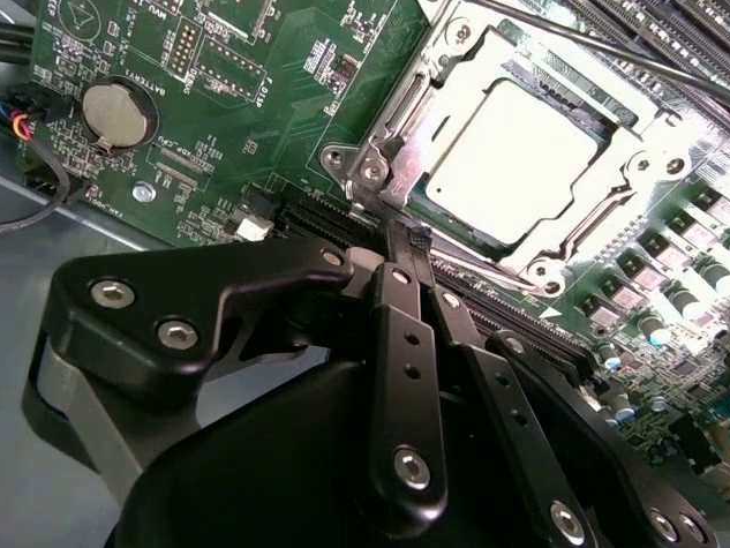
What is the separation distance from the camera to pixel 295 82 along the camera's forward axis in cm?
13.9

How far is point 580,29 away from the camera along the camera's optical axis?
126 mm

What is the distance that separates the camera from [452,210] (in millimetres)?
150

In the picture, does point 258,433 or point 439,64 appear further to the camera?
point 439,64

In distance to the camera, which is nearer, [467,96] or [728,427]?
[467,96]

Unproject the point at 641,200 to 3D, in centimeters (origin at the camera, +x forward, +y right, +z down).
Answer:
(15.1, 9.3, -2.5)

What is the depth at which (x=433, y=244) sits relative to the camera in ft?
0.540

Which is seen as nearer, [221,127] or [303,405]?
[303,405]

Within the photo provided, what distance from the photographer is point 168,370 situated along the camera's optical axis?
66mm

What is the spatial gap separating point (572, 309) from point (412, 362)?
0.383 feet

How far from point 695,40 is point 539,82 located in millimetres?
42

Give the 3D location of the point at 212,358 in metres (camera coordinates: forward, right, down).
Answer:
(0.071, -0.024, 0.013)

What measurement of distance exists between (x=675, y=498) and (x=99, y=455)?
0.331 feet

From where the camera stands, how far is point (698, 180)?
0.147 metres

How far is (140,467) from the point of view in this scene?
0.061 metres

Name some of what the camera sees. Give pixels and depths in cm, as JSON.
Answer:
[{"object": "cpu cover", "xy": [642, 159], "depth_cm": 13.9}]

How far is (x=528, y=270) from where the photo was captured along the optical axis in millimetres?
162

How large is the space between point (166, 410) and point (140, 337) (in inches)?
0.49
